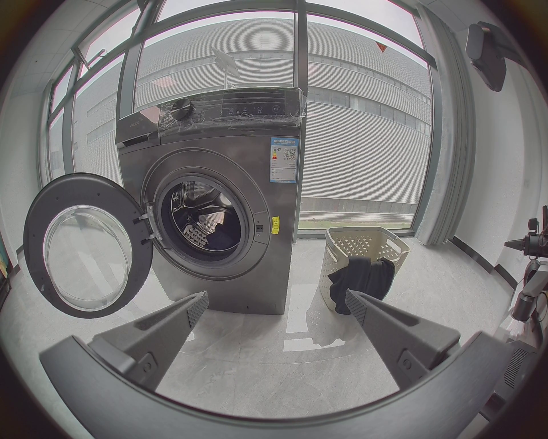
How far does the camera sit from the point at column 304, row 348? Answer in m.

0.48m

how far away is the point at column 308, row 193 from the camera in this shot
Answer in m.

1.19m

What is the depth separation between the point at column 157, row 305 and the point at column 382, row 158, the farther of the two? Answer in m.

0.47m

